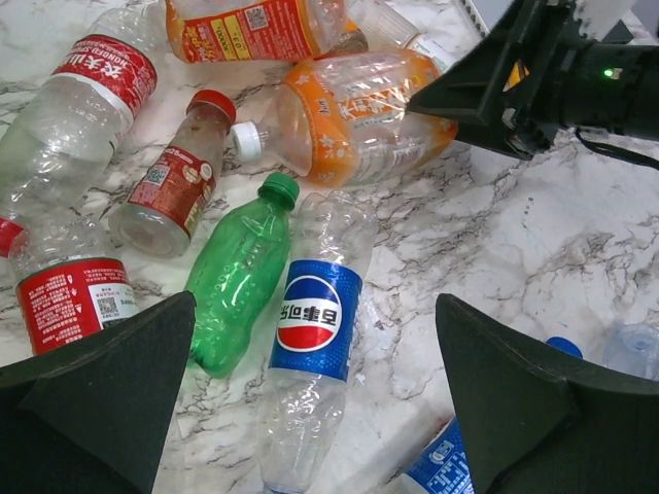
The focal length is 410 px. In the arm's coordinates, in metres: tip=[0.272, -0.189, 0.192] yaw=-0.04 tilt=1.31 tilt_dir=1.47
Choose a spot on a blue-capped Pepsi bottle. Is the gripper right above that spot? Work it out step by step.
Blue-capped Pepsi bottle: pixel (335, 231)
Going straight down, the gripper lands at: (279, 360)
Gap right in the image ≈ 0.035 m
Gap up in the image ≈ 0.093 m
Image right, in the arm's axes = (cos(yaw), sin(yaw)) = (cos(-0.04), sin(-0.04)) = (0.999, -0.040)
Image up, in the arm's axes = (-sin(yaw), cos(yaw)) = (0.040, 0.999)
Move = gap right · image right + gap up · image up = 0.035 · (0.999, -0.040) + 0.093 · (0.040, 0.999) = (0.039, 0.092) m
New position = tip + move = (0.272, -0.189) + (0.039, 0.092) = (0.311, -0.097) m
Distance to move = √(0.039² + 0.092²) = 0.100 m
Lined up (within 0.02 m)? 0.100 ≥ 0.02, so no
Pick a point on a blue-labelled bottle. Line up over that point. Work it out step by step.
Blue-labelled bottle: pixel (440, 472)
Going straight down, the gripper lands at: (279, 360)
Gap right in the image ≈ 0.107 m
Gap up in the image ≈ -0.067 m
Image right, in the arm's axes = (cos(yaw), sin(yaw)) = (cos(-0.04), sin(-0.04)) = (0.999, -0.040)
Image up, in the arm's axes = (-sin(yaw), cos(yaw)) = (0.040, 0.999)
Move = gap right · image right + gap up · image up = 0.107 · (0.999, -0.040) + (-0.067) · (0.040, 0.999) = (0.104, -0.071) m
New position = tip + move = (0.272, -0.189) + (0.104, -0.071) = (0.376, -0.260) m
Distance to move = √(0.104² + (-0.071)²) = 0.126 m
Already lined up (within 0.02 m)? 0.126 ≥ 0.02, so no
